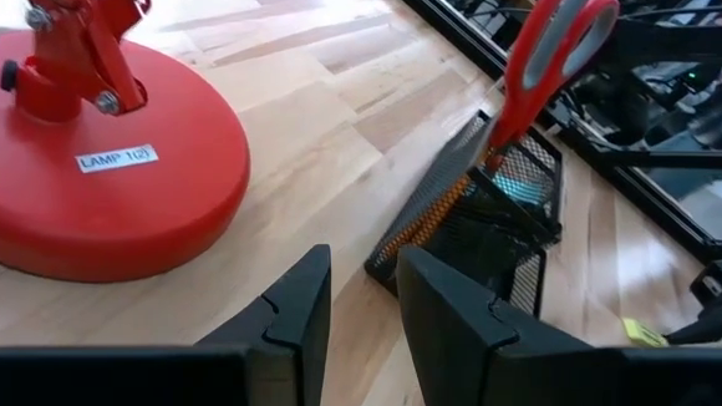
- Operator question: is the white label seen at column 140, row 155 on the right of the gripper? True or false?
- false
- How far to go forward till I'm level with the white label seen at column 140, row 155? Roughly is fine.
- approx. 4 in
